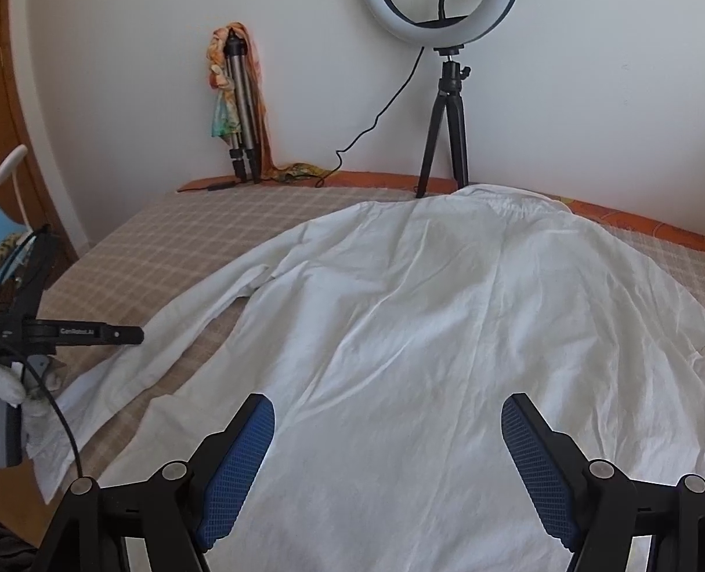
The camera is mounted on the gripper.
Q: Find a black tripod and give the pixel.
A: (449, 67)
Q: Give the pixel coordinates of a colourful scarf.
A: (222, 121)
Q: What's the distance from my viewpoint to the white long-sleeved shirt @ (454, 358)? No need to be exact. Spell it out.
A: Twenty-six centimetres
